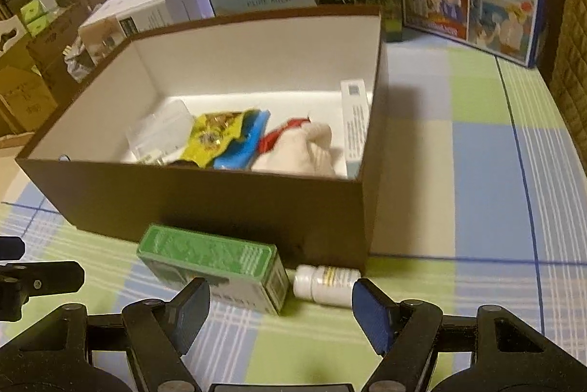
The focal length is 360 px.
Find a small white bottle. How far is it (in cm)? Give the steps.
Position in the image: (320, 284)
Edge pixels: (324, 304), (328, 266)
Span in the image = √((328 − 324)² + (304 − 266)²) = 38 px
Real span ≈ 2.9 cm
Depth = focal length × real span / span in the image = 360 × 2.9 / 38 = 27.5 cm
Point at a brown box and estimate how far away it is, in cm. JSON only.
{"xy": [286, 51], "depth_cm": 40.0}
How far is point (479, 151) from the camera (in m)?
0.329
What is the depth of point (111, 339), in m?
0.082
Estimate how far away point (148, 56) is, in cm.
45.4
